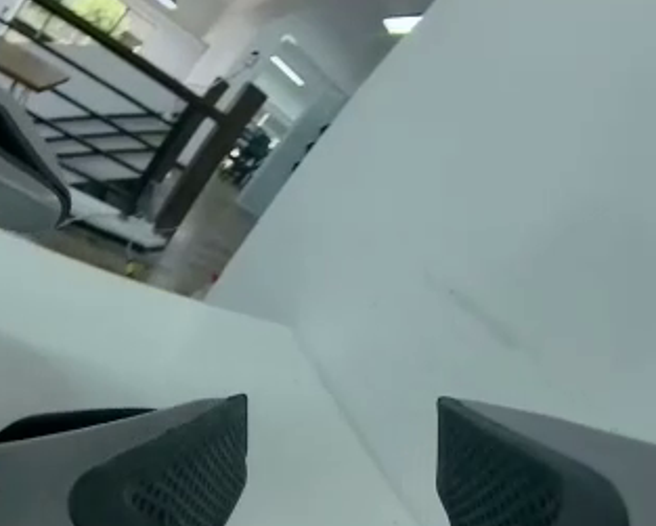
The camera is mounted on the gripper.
From the viewpoint of this photo, the spot at pixel [95, 361] is thirty-one centimetres away.
The distance from the spot at pixel [378, 137] to the spot at pixel [154, 80] is one hundred fifty-five centimetres.
Relative to the camera, the spot at pixel [154, 80] sits at a depth of one hundred fifty-four centimetres.
